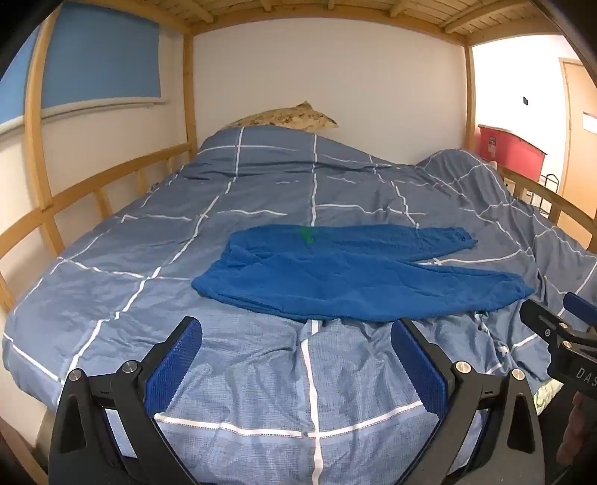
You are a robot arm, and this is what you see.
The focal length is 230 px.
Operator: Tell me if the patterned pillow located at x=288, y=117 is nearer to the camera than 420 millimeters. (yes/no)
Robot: no
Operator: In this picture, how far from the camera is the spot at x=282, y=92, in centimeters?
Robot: 111.2 centimeters
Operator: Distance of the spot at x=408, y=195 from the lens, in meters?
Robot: 0.730 meters
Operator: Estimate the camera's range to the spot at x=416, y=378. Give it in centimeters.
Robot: 7.8 centimeters
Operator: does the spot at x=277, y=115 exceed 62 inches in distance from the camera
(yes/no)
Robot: no
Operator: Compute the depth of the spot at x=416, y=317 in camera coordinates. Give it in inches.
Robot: 11.4 inches
